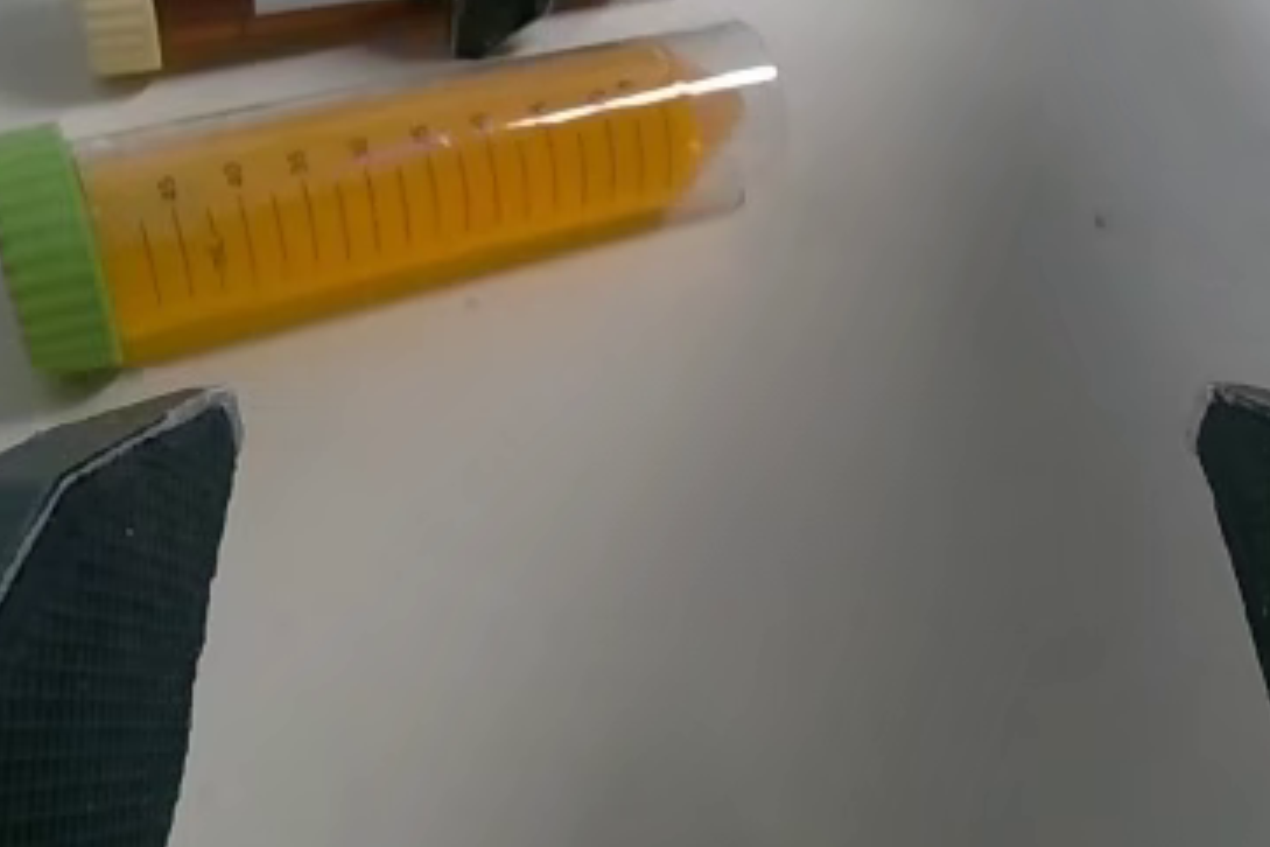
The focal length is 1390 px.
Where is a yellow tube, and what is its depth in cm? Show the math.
Pixel: (176, 239)
Endpoints: (1, 258), (749, 147)
Apparent span = sqrt((749 - 1)**2 + (258 - 147)**2) = 756 px
Real span ~ 11.1 cm
Distance = focal length * real span / apparent span = 1390 * 11.1 / 756 = 20.4 cm
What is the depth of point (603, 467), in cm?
18.7
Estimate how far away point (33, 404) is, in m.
0.19
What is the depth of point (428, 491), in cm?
18.3
